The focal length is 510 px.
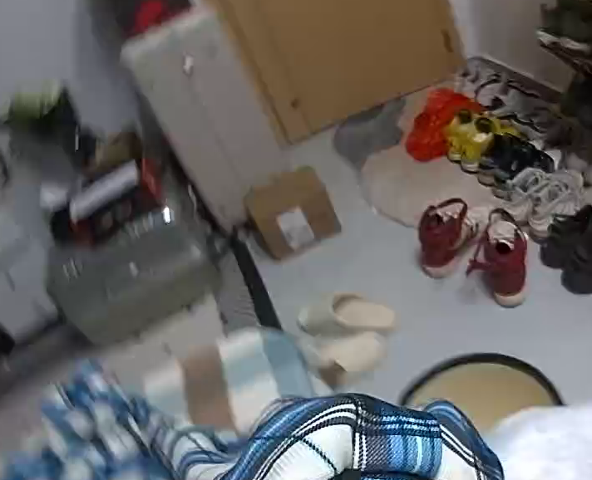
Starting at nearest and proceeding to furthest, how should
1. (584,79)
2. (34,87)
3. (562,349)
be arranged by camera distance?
(562,349) → (584,79) → (34,87)

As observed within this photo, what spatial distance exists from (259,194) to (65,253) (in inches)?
23.78

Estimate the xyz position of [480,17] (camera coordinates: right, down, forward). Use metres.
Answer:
(0.724, -0.955, 1.876)

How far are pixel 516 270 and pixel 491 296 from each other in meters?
0.099

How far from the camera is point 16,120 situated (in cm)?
146.6

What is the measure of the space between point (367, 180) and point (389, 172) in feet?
0.258

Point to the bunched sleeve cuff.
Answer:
[367, 463]

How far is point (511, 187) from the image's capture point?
123.8 cm

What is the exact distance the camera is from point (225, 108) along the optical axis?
1.424 meters

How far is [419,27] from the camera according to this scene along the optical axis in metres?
1.974

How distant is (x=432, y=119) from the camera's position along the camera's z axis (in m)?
1.686

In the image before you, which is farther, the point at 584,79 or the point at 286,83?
the point at 286,83

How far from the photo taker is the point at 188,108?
4.552 feet

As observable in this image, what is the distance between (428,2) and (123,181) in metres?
1.436

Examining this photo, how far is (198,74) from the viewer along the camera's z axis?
135.1 cm

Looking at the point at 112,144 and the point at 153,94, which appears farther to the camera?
the point at 112,144

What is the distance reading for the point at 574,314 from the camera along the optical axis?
0.989 meters

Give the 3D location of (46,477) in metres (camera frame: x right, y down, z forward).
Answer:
(-0.372, 0.325, 0.623)
